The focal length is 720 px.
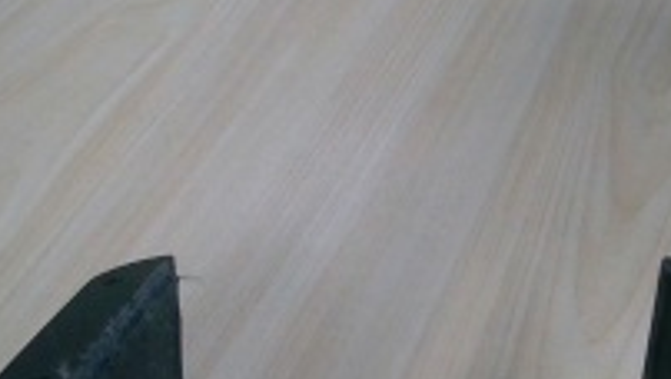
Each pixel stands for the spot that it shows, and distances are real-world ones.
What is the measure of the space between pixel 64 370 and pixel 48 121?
0.580 ft

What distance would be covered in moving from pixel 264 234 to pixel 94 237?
4.7 centimetres

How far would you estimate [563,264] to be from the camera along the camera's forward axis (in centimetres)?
18.7

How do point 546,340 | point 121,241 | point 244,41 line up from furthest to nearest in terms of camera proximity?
point 244,41, point 121,241, point 546,340

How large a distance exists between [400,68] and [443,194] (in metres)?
0.055

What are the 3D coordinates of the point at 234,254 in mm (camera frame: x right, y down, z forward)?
(-27, 18, 194)

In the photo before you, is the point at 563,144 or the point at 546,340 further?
the point at 563,144

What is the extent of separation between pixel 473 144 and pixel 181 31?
4.37 inches

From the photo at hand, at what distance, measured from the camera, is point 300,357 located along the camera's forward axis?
172 millimetres

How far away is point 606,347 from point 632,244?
3.4 cm

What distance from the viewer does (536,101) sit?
0.227 m

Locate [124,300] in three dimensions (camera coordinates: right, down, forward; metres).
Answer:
(-0.025, 0.013, 0.086)

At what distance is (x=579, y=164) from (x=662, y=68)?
2.15 inches

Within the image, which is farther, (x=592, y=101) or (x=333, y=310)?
(x=592, y=101)

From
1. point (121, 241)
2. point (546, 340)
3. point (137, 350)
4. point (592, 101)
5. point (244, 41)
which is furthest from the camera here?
point (244, 41)

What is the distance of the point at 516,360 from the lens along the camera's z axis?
0.169m

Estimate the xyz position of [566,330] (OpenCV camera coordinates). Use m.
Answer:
(0.057, 0.035, 0.174)

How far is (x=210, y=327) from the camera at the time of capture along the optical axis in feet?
0.587

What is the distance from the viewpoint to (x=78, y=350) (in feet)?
0.244

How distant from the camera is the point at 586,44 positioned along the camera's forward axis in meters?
0.245

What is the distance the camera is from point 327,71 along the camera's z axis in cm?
24.1

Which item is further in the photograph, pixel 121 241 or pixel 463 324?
pixel 121 241

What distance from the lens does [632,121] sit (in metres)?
0.220
